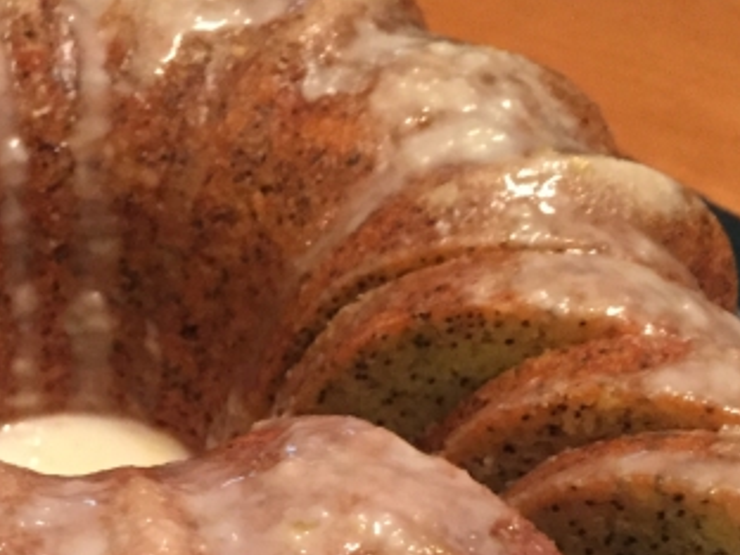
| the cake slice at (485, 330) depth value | 42.7 centimeters |
